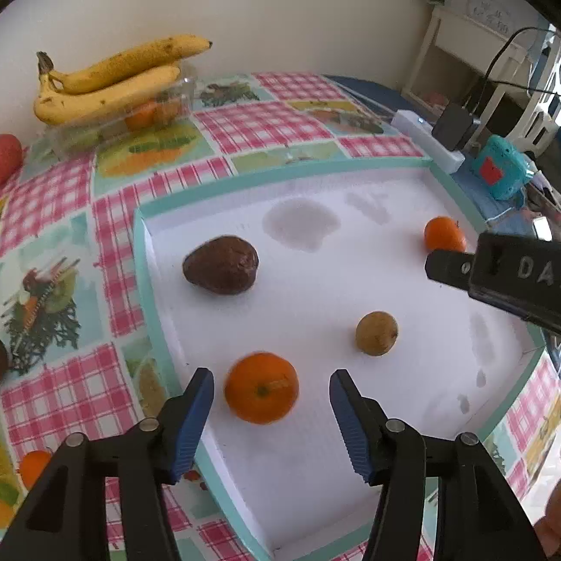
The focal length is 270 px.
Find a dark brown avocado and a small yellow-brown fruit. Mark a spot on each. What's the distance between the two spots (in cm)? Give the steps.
Dark brown avocado: pixel (221, 264), depth ≈ 14.2 cm
Small yellow-brown fruit: pixel (376, 333), depth ≈ 13.9 cm
Gap across the image ≈ 9.4 cm
Depth gap = 14.2 − 13.9 = 0.3 cm
Straight-line distance = √(gap across the image² + depth gap²) = √(9.4² + 0.3²) = 9.4 cm
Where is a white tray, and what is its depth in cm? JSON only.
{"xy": [307, 496], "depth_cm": 12.1}
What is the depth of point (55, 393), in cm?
12.5
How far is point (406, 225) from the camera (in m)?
0.206
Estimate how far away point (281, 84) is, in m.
0.307
